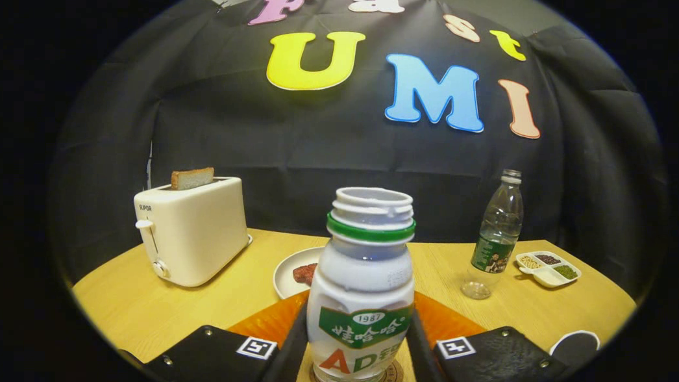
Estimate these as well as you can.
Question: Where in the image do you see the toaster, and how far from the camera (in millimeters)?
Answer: (195, 232), 249 millimeters

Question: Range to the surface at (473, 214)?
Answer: roughly 547 millimeters

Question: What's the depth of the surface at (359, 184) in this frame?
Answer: roughly 551 millimeters

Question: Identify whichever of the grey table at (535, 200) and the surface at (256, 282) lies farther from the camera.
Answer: no grey table in view

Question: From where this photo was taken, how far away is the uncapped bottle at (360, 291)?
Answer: roughly 83 millimeters

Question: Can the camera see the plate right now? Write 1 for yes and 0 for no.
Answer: 1

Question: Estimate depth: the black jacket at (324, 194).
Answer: black jacket not visible

